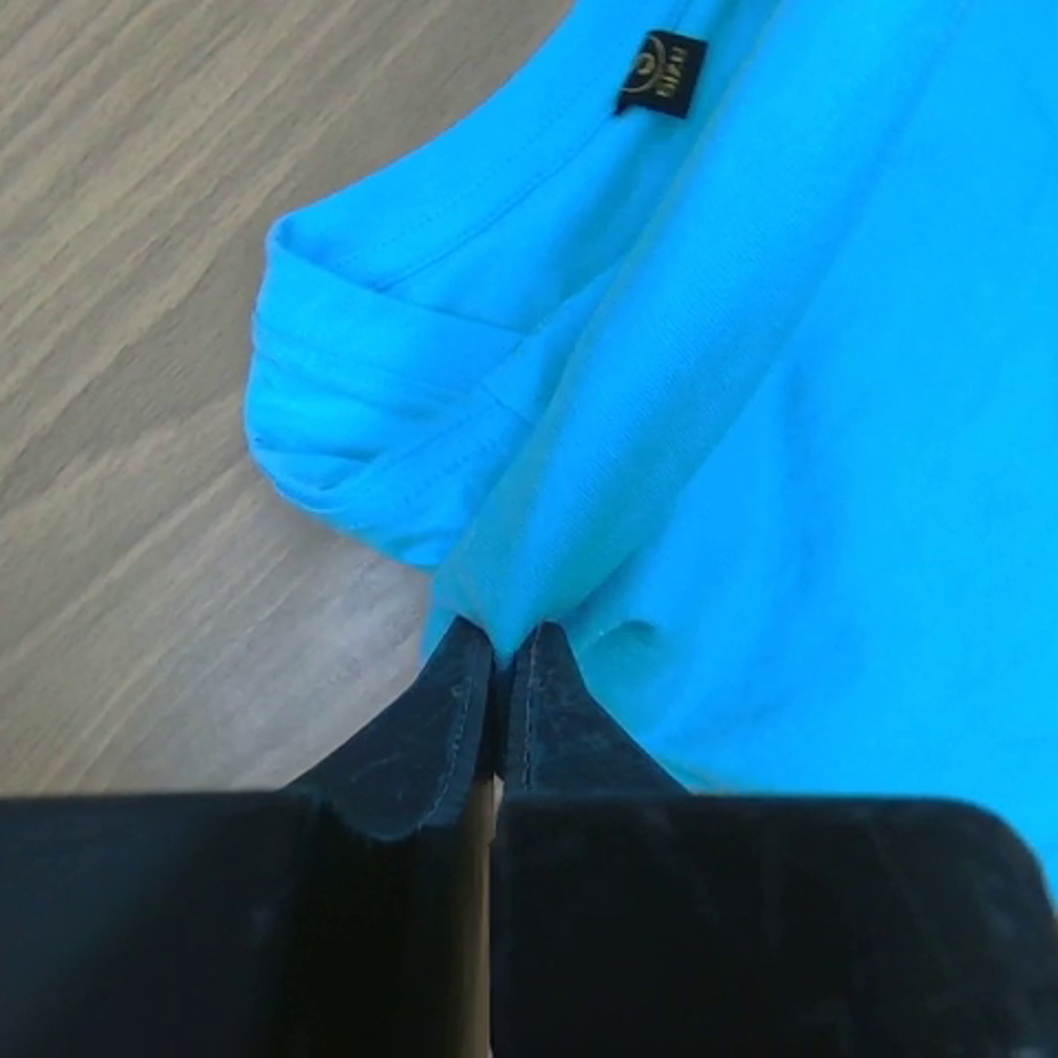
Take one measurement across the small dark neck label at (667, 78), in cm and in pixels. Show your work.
True size: about 1.4 cm
Edges: (631, 68), (695, 87)
Apparent size = sqrt((695 - 631)^2 + (87 - 68)^2) = 67 px
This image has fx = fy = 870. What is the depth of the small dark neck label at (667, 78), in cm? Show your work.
Depth = focal length * true size / apparent size = 870 * 1.4 / 67 = 18.2 cm
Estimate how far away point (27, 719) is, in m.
0.205
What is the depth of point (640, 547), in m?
0.169
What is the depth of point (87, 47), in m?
0.194
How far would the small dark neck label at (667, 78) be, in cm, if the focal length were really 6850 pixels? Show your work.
Depth = focal length * true size / apparent size = 6850 * 1.4 / 67 = 143.1 cm
